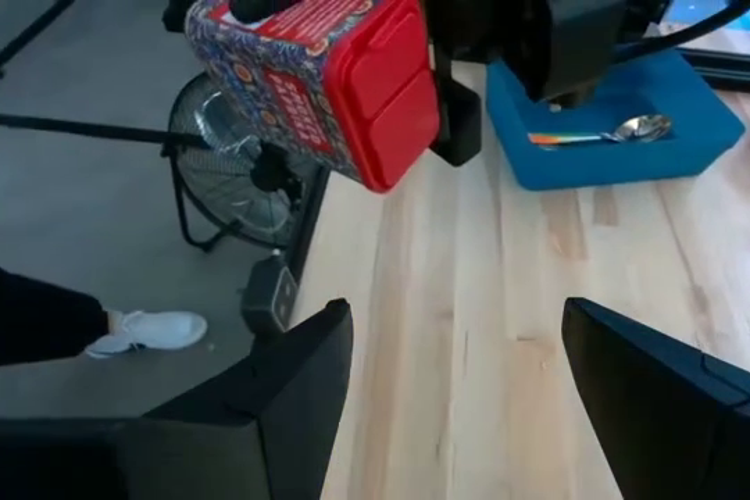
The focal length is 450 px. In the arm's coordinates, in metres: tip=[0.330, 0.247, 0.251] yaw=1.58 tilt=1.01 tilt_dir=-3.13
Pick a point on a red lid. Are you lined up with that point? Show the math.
Red lid: at (379, 81)
Going straight down, the gripper lands: below the image
Error right in the image: about -0.026 m
Error up in the image: about 0.088 m
Image right, in the arm's axes = (cos(yaw), sin(yaw)) = (cos(1.58), sin(1.58)) = (-0.009, 1.000)
Image up, in the arm's axes = (-sin(yaw), cos(yaw)) = (-1.000, -0.009)
Move = error right * image right + error up * image up = -0.026 * (-0.009, 1.000) + 0.088 * (-1.000, -0.009) = (-0.088, -0.027) m
New position = tip + move = (0.330, 0.247) + (-0.088, -0.027) = (0.242, 0.220) m
Length of the move = sqrt((-0.088)^2 + (-0.027)^2) = 0.092 m
Lined up (within 0.02 m)? 0.092 >= 0.02, so no
